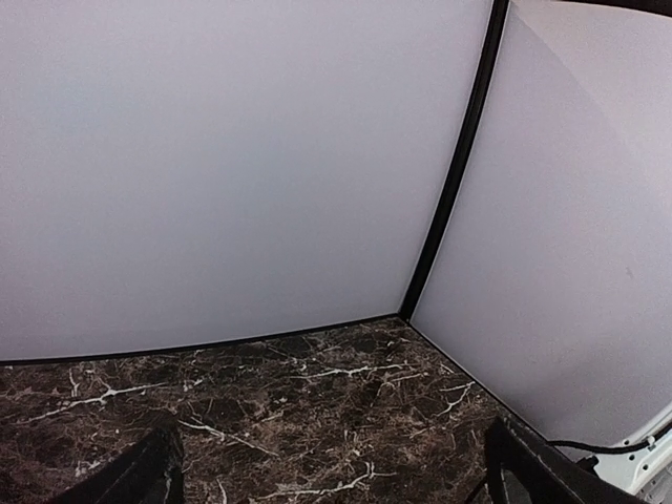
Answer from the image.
How much distance separates the camera from point 439,223, in cm? Format: JSON
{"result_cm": 95}
Is point 471,431 at a shallower depth than point 142,107? Format: JSON
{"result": false}
For point 205,188 and point 156,461, how much farther from the camera is the first, in cm? Format: JSON
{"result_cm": 51}
